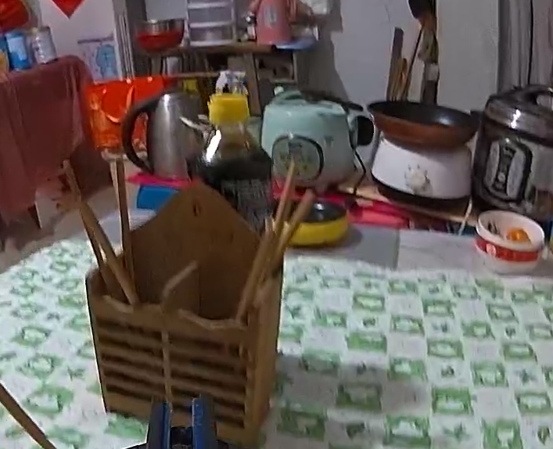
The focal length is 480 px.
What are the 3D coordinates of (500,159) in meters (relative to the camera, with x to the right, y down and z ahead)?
(0.469, -0.145, 0.922)

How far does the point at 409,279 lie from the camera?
0.679 meters

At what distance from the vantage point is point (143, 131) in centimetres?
125.1

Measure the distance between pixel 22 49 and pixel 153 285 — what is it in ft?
6.224

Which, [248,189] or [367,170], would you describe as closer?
[248,189]

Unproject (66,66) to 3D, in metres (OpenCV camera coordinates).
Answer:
(-0.955, -0.782, 2.045)

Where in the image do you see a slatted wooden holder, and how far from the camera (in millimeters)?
(182,360), 356 millimeters

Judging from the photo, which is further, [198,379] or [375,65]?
[375,65]

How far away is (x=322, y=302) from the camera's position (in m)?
0.611

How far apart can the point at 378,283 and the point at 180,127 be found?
0.712 m

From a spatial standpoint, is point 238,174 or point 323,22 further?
point 323,22

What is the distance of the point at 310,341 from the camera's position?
0.524 meters

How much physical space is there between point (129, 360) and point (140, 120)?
982 millimetres

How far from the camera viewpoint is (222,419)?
36.3 centimetres

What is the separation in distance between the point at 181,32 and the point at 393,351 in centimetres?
209.5

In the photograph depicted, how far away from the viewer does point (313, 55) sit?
247.7 cm

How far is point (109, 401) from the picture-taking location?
391 mm

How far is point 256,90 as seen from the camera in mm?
2213
